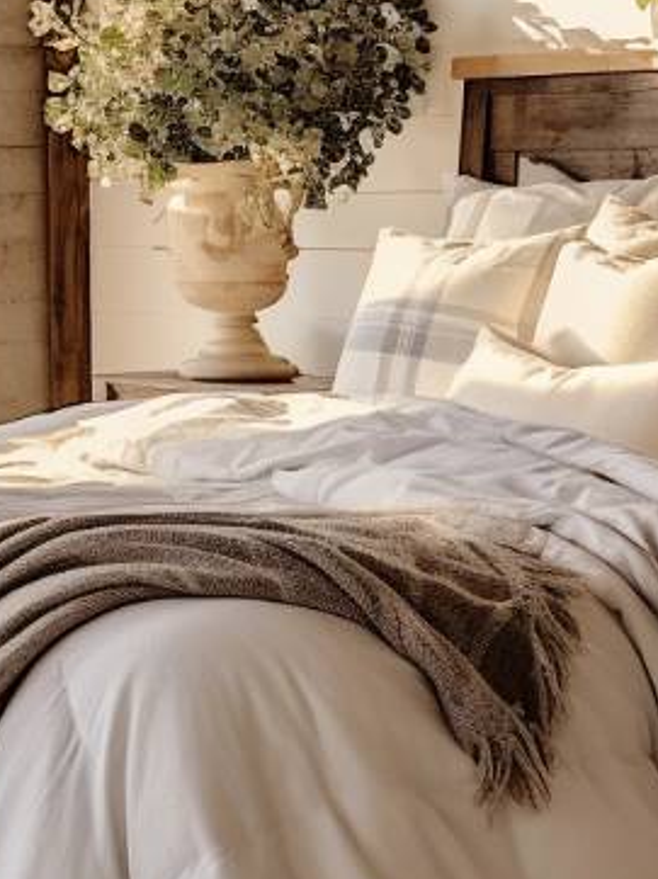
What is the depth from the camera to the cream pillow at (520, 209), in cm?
498.0
